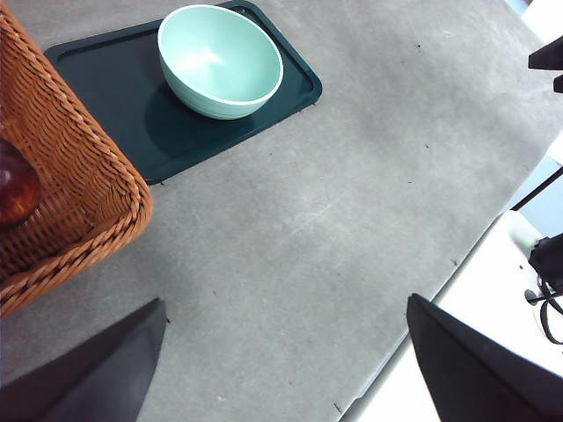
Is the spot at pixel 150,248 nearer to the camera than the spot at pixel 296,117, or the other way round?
the spot at pixel 150,248
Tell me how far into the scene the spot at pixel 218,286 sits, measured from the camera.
34.4 cm
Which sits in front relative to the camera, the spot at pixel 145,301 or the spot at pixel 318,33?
the spot at pixel 145,301
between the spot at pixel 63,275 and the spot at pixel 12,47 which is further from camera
the spot at pixel 12,47
